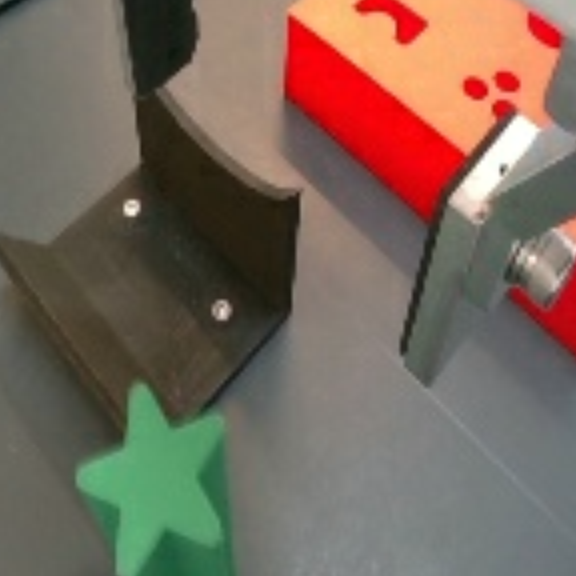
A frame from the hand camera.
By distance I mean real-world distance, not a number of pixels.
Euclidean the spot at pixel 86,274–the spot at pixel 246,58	17.5 centimetres.
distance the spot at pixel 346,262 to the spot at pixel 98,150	16.7 centimetres.
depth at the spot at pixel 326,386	32.8 centimetres.
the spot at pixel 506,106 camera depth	36.0 centimetres.
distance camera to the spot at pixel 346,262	36.5 centimetres.
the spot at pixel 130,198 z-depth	36.7 centimetres.
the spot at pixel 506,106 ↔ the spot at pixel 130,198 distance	22.0 centimetres.
